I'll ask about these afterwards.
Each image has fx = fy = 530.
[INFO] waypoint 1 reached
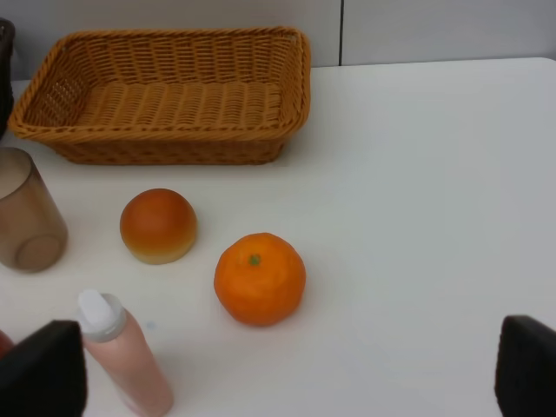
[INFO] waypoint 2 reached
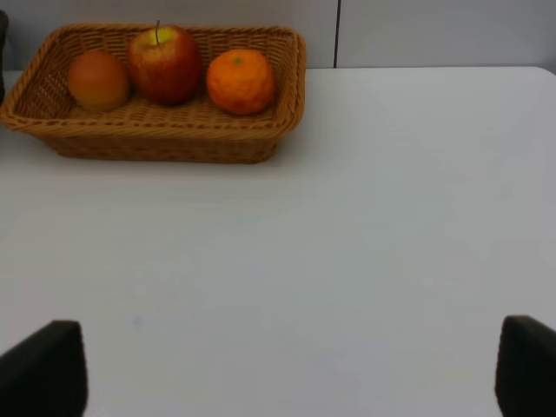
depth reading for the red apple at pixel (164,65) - 57.0 centimeters
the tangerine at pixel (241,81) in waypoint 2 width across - 7.5 centimeters
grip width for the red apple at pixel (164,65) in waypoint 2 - 7.9 centimeters
